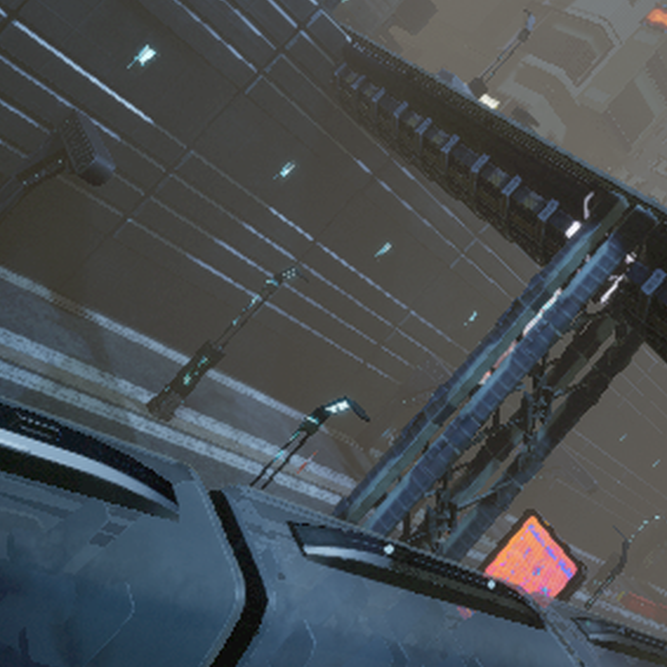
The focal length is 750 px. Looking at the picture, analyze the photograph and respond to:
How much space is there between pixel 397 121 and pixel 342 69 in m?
4.02

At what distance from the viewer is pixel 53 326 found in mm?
22954

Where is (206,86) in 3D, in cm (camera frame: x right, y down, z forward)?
(-383, -763, 2296)

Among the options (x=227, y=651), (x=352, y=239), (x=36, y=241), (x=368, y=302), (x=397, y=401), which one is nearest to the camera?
(x=227, y=651)

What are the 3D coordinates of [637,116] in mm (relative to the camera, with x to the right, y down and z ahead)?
(23999, -17000, 54810)

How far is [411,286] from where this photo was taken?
31.2 metres

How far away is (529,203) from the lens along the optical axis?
53.0ft

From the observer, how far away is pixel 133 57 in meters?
21.7

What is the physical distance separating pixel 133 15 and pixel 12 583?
16638 millimetres

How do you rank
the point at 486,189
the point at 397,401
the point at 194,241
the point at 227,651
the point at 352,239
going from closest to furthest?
1. the point at 227,651
2. the point at 486,189
3. the point at 194,241
4. the point at 352,239
5. the point at 397,401

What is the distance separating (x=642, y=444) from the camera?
47108 millimetres

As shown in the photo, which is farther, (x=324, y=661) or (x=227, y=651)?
(x=324, y=661)

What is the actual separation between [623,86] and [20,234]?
1751 inches

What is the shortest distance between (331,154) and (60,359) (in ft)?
34.3

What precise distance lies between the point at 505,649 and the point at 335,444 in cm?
1728

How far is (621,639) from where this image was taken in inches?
636

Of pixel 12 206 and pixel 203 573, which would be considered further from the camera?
pixel 12 206

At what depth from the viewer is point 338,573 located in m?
12.2

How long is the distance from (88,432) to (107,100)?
9102mm

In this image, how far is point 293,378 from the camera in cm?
3122

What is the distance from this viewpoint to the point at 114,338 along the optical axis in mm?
25233

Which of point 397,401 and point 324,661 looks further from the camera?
point 397,401

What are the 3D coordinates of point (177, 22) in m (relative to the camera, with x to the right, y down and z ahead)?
(-4.42, -8.96, 21.33)
